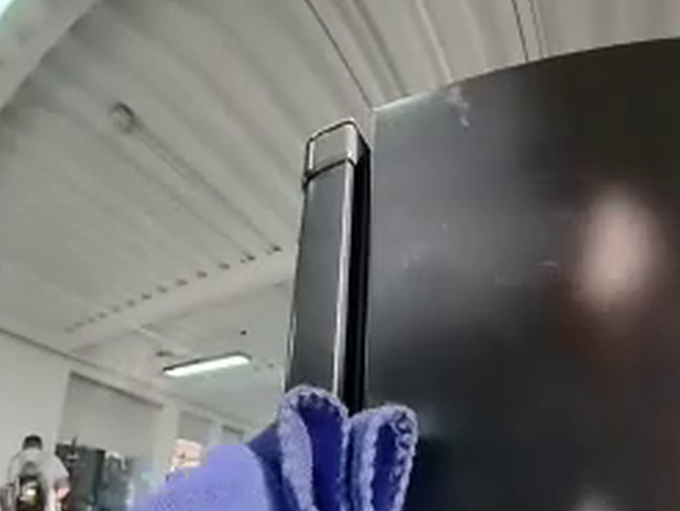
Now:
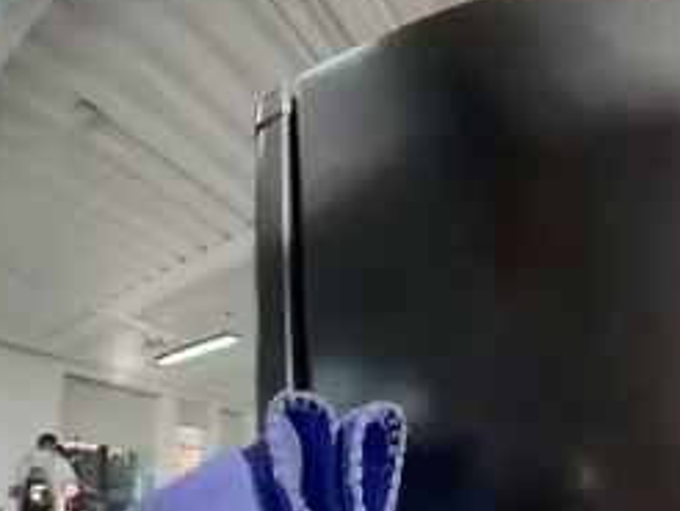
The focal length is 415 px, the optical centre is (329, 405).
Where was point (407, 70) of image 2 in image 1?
[540, 131]
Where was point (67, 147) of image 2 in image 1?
[99, 149]
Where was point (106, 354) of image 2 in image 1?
[114, 359]
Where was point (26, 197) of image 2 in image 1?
[52, 194]
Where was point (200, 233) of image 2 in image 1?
[222, 251]
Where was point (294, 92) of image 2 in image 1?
[363, 125]
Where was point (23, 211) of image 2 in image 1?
[48, 207]
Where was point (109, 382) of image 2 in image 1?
[114, 386]
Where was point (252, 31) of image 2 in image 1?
[298, 54]
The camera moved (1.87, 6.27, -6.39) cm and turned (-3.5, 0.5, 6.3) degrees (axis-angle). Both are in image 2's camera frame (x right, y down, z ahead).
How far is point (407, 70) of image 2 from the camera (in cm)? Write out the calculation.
Match in image 1: (540, 131)
Lens distortion: too large to triangulate
Estimated depth ≈ 17.2 cm
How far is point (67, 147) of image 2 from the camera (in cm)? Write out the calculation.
Match in image 1: (99, 149)
Lens distortion: too large to triangulate
Estimated depth ≈ 190.9 cm
